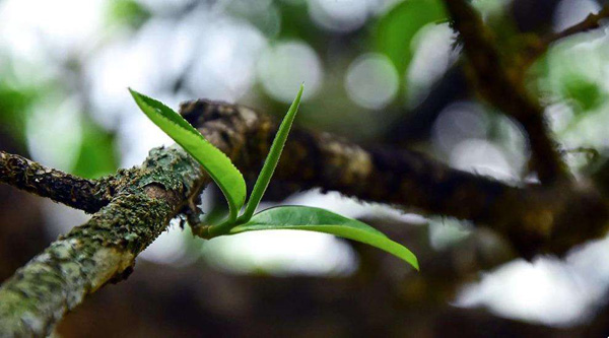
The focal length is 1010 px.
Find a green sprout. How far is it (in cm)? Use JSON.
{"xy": [239, 187], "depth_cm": 21.3}
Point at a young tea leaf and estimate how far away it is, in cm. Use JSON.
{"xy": [325, 226], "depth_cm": 21.4}
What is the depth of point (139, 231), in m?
0.192
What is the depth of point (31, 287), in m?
0.163
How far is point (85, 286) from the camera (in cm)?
17.4
